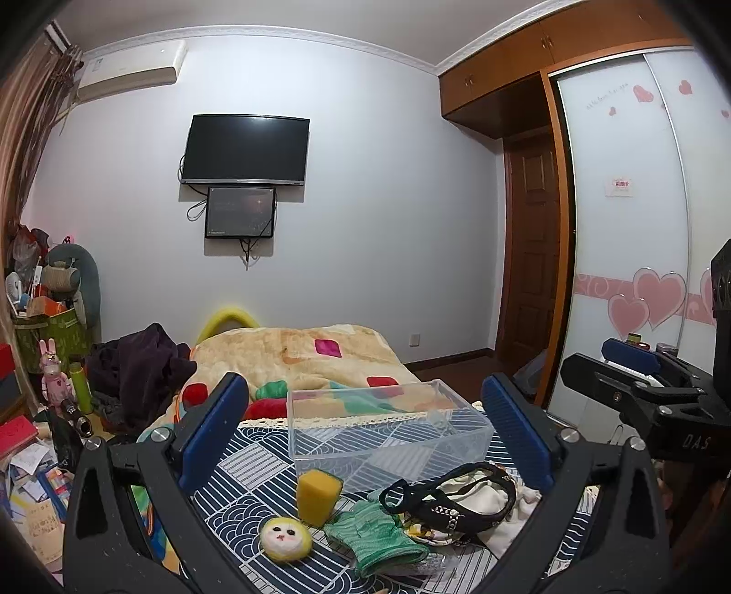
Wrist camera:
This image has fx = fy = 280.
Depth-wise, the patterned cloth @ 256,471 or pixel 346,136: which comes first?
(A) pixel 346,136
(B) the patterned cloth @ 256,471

B

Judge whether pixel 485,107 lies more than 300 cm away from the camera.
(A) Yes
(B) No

B

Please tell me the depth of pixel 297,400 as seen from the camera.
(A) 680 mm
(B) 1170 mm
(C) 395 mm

C

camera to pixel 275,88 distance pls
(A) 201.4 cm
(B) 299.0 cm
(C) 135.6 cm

C

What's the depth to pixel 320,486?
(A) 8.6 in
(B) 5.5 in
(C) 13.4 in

A

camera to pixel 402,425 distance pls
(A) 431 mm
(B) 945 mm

A

